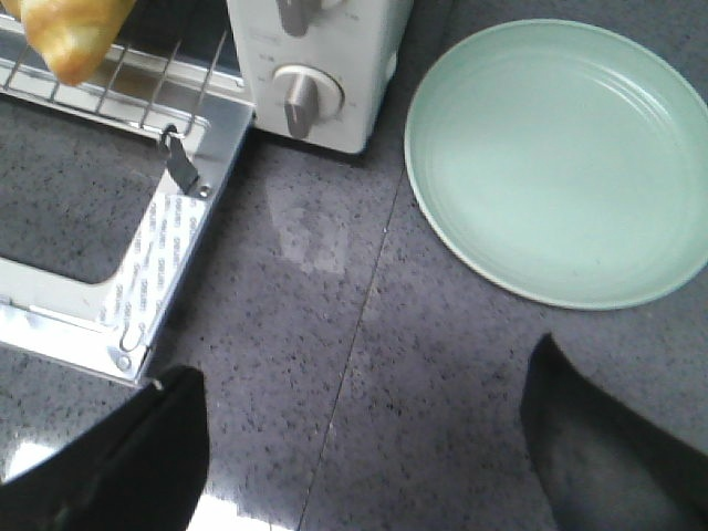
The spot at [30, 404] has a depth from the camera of 29cm.
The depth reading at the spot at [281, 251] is 32cm.
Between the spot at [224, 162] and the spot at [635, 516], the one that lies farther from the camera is the spot at [224, 162].
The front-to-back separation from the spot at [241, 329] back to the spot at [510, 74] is 6cm.
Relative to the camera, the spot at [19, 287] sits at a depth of 27cm.
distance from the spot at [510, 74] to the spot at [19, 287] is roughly 32cm
